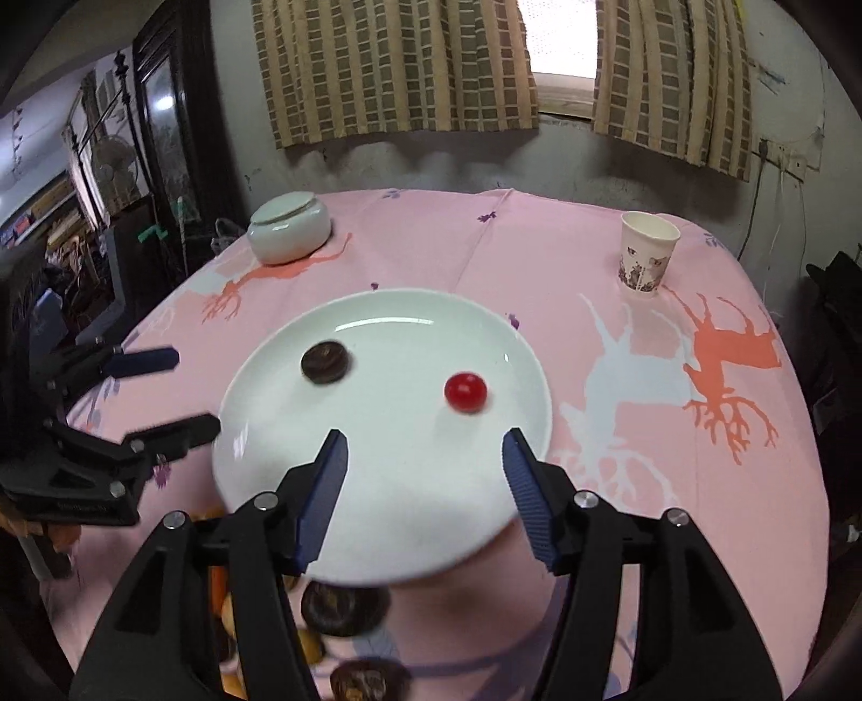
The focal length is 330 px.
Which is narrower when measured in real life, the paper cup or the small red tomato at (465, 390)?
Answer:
the small red tomato
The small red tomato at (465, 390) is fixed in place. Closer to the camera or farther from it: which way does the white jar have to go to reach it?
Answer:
closer
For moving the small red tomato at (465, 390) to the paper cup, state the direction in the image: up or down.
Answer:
up
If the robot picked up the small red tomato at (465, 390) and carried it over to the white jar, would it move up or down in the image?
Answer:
up
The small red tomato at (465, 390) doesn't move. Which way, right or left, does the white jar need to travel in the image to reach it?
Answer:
right
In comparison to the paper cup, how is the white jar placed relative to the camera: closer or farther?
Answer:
farther
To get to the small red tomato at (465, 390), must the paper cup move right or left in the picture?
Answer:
left
